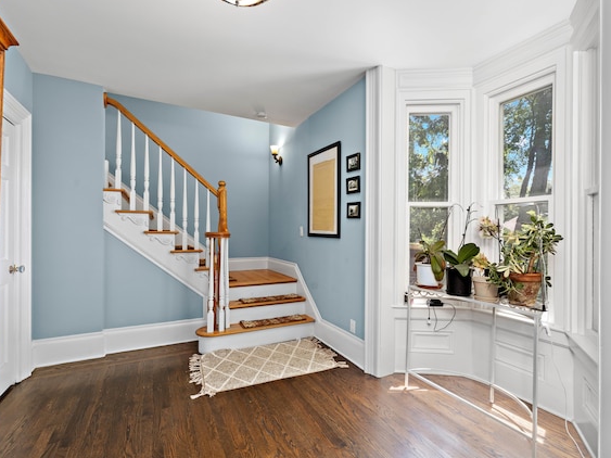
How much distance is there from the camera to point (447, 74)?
2505mm

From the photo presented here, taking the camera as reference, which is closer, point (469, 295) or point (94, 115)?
point (469, 295)

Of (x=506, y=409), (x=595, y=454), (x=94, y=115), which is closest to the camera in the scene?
(x=595, y=454)

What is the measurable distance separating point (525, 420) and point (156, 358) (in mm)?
2880

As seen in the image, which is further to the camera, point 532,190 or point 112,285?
point 112,285

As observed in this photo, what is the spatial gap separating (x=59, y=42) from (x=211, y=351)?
8.79 feet

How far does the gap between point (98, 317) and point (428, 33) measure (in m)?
3.50

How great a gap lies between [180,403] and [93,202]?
6.24 ft

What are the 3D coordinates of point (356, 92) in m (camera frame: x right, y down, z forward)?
(0.46, -1.22, 2.82)

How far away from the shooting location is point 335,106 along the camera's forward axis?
3.15 metres

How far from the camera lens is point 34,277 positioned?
2702mm

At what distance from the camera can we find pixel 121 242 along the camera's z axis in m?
3.11

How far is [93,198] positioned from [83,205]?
105mm

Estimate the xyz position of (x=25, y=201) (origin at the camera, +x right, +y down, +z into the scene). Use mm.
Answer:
(-2182, -216, 2566)

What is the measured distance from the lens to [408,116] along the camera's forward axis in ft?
8.56

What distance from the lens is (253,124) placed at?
486 cm

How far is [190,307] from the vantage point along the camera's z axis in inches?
134

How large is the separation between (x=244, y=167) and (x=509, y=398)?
4.12 meters

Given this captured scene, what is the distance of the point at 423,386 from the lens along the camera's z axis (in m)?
2.35

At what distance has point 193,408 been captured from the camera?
2.10 metres

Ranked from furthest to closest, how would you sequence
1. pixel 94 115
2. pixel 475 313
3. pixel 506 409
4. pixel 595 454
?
pixel 94 115, pixel 475 313, pixel 506 409, pixel 595 454

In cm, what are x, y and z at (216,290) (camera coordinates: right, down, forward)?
(-86, 60, 312)

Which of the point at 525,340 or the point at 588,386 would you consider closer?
the point at 588,386
